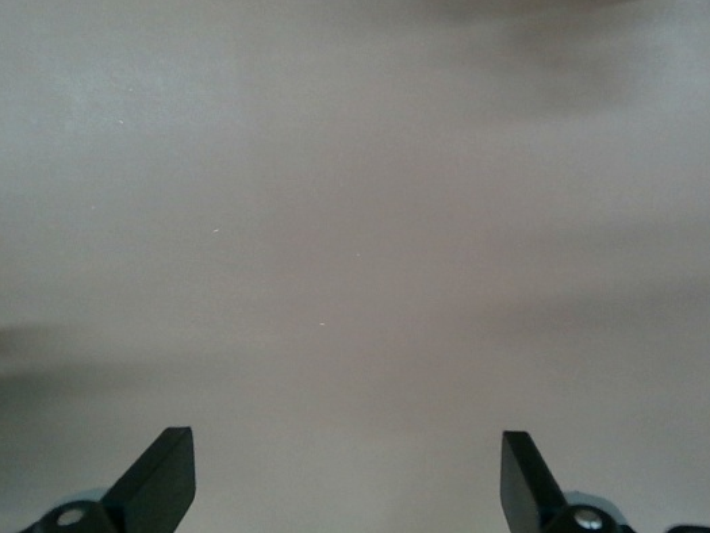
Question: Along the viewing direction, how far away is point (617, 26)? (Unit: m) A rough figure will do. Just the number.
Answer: 0.50

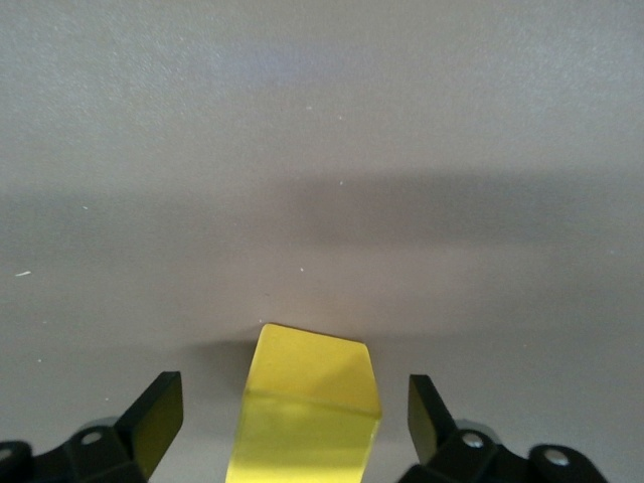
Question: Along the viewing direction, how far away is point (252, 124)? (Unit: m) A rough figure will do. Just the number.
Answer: 0.15

